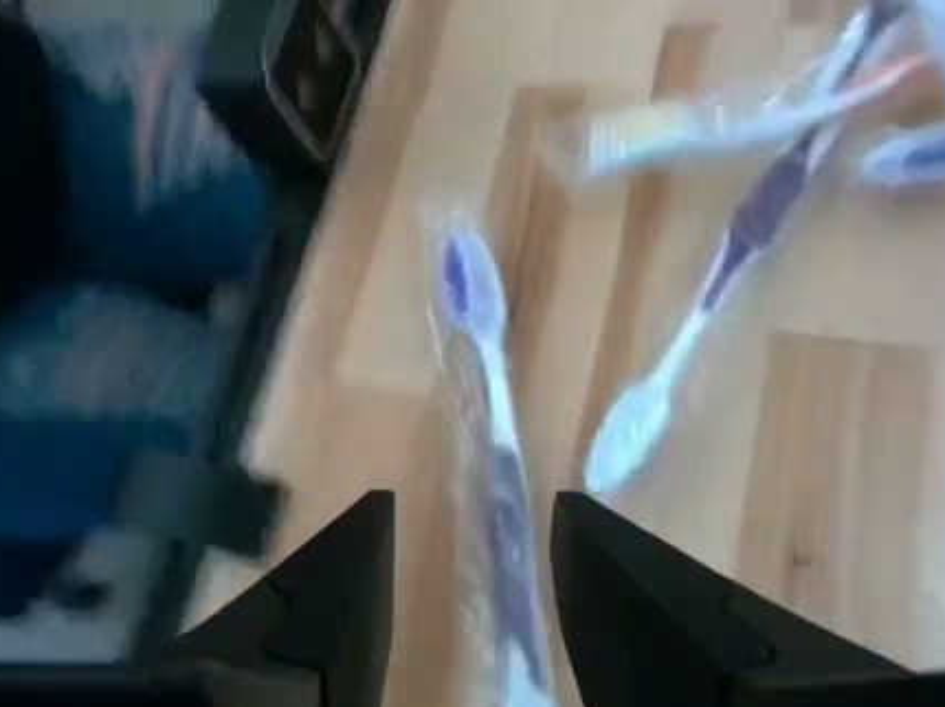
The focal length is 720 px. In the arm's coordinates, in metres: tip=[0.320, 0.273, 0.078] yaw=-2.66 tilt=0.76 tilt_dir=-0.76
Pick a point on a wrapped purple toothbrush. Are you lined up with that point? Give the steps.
Wrapped purple toothbrush: at (488, 510)
Spot straight below the gripper: (545, 576)
Offset right in the image: about -0.014 m
Offset up in the image: about 0.017 m
Image right, in the arm's axes = (cos(yaw), sin(yaw)) = (cos(-2.66), sin(-2.66)) = (-0.886, -0.463)
Image up, in the arm's axes = (-sin(yaw), cos(yaw)) = (0.463, -0.886)
Move = offset right * image right + offset up * image up = -0.014 * (-0.886, -0.463) + 0.017 * (0.463, -0.886) = (0.020, -0.009) m
New position = tip + move = (0.320, 0.273) + (0.020, -0.009) = (0.340, 0.264) m
Length of the move = sqrt(0.020^2 + (-0.009)^2) = 0.022 m
Lined up (within 0.02 m)? 0.022 >= 0.02, so no
